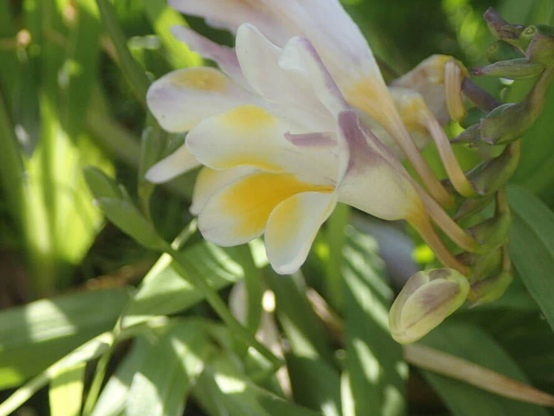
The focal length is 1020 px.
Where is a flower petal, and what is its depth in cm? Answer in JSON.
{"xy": [258, 145], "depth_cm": 12.6}
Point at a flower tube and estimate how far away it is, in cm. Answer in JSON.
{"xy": [287, 10], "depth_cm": 14.0}
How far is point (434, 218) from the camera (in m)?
0.131
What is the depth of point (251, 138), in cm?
12.5
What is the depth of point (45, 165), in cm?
21.0
